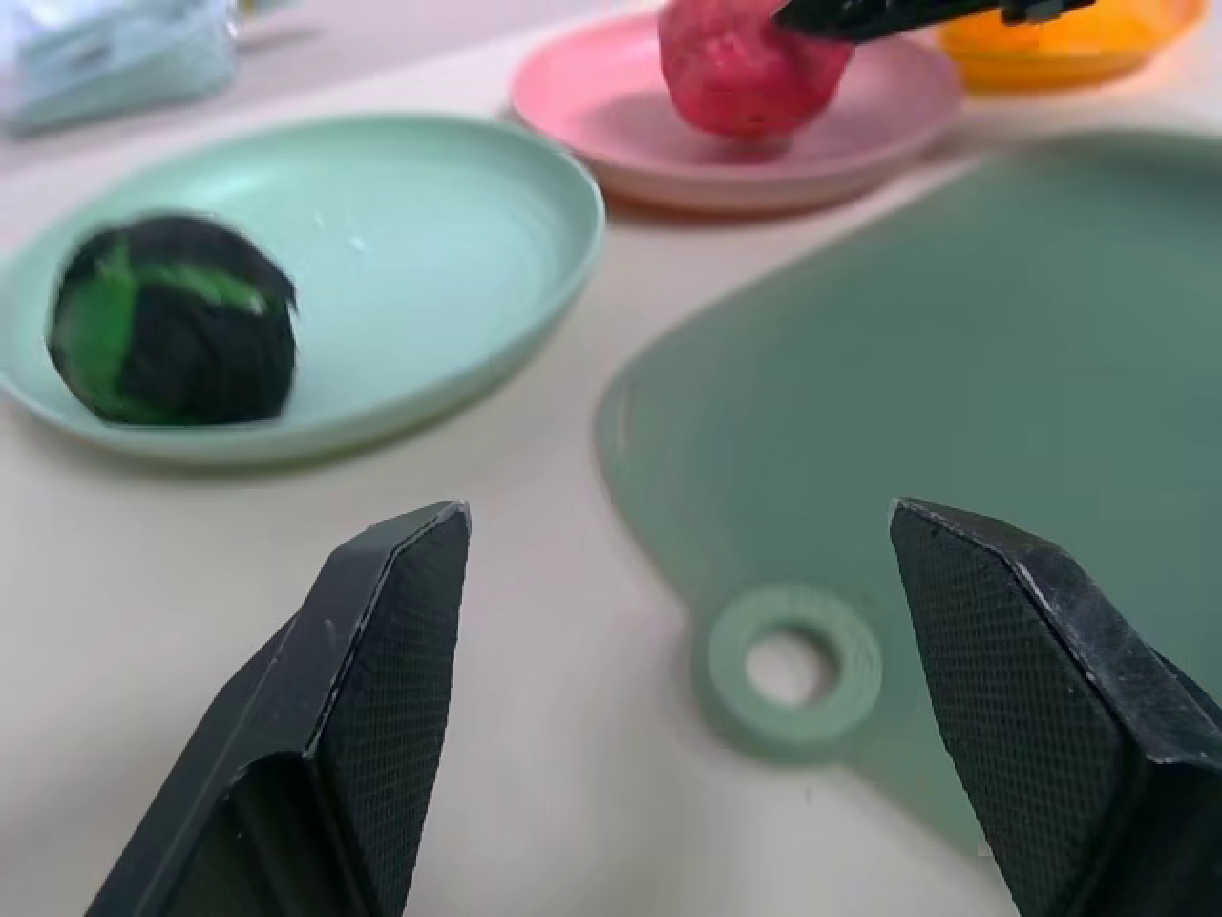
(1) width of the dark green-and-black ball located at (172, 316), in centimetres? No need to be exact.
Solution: about 6 cm
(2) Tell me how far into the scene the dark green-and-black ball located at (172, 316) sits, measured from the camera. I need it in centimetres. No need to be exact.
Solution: about 18 cm
